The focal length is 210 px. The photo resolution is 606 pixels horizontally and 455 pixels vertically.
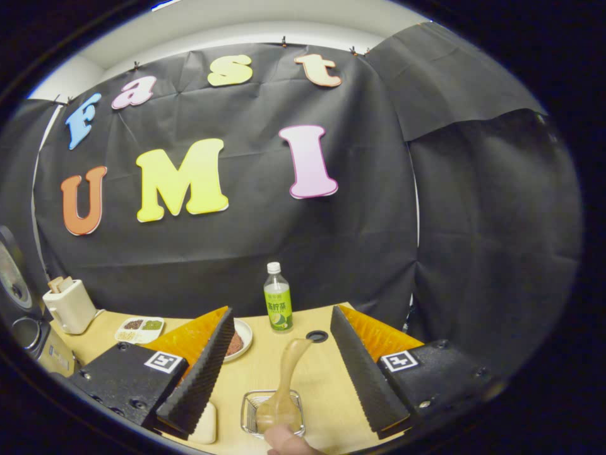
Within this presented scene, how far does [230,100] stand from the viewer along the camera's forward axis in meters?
0.615

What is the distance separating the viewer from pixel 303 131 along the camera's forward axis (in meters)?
0.657

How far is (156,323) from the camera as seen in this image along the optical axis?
43.4cm

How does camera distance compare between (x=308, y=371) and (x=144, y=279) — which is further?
(x=144, y=279)

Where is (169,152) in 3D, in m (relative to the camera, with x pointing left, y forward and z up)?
(0.477, 0.581, 0.320)

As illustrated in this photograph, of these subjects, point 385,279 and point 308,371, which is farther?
point 385,279

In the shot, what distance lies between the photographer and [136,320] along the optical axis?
42.3cm

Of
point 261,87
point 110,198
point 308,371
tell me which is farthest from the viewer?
point 261,87

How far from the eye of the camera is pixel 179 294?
601mm

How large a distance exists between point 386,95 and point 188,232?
1.071 meters

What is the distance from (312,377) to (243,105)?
37.71 inches

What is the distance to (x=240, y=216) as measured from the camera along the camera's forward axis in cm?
65.0

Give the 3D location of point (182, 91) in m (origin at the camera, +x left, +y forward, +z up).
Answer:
(0.473, 0.551, 0.658)

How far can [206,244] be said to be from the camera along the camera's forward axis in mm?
626

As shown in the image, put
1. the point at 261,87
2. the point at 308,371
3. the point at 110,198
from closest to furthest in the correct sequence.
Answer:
the point at 308,371
the point at 110,198
the point at 261,87

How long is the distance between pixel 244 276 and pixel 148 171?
0.569 meters

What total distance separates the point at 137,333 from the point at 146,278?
0.266 metres

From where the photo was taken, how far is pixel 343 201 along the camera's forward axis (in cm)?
72.1

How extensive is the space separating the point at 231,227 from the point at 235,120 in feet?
1.495

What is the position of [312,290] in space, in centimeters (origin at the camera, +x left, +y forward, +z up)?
(-3.9, 73.0, -26.5)

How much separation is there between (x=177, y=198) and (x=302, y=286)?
572 mm

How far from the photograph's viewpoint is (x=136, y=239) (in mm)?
551

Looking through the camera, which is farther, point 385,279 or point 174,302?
point 385,279
